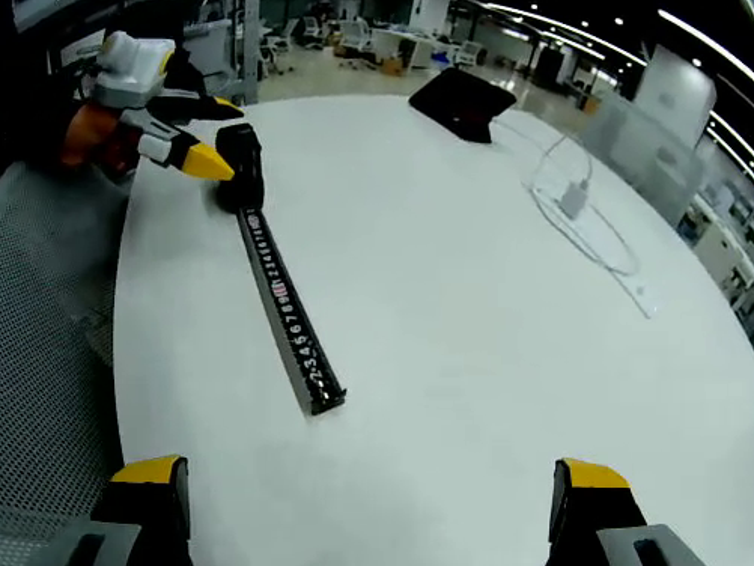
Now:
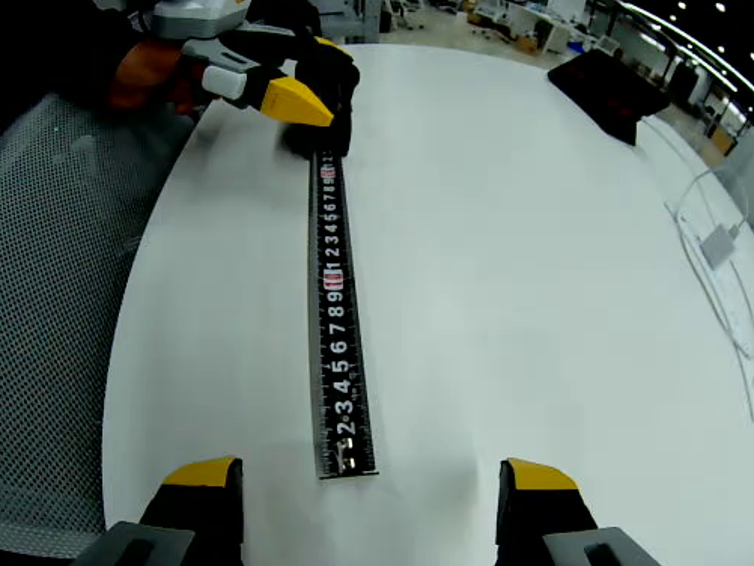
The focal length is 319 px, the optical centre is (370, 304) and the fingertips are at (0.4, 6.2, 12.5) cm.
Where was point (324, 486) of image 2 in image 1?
[313, 423]
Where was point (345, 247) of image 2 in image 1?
[281, 268]
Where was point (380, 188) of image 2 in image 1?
[295, 225]
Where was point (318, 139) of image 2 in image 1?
[241, 195]
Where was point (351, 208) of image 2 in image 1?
[278, 242]
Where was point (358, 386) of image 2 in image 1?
[318, 352]
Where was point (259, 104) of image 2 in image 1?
[180, 165]
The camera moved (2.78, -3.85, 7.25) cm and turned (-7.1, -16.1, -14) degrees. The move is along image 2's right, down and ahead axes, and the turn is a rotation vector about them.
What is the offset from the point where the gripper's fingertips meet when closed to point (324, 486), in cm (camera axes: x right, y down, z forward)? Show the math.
Match in image 1: (313, 423)
Lens distortion: too large to triangulate
Depth by eye ≈ 13.3 cm
Right of the camera ≈ -2.2 cm
Down from the camera ≈ 8.7 cm
Offset = (right, down, depth) - fingertips = (-2.2, 8.7, 13.3) - (0.4, 6.2, 12.5) = (-2.6, 2.5, 0.8) cm
If I closed now, would that point be between the fingertips? no
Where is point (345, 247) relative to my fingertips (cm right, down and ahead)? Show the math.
Match in image 1: (281, 268)
Lens distortion: too large to triangulate
Depth by eye ≈ 18.7 cm
Right of the camera = (x - centre x) × depth / focal length = (345 - 370) × 18.7 / 319 = -1.5 cm
Down from the camera = (y - centre y) × depth / focal length = (247 - 304) × 18.7 / 319 = -3.3 cm
Offset = (right, down, depth) - fingertips = (-1.5, -3.3, 18.7) - (0.4, 6.2, 12.5) = (-1.9, -9.5, 6.2) cm
If I closed now, would that point be between the fingertips? no
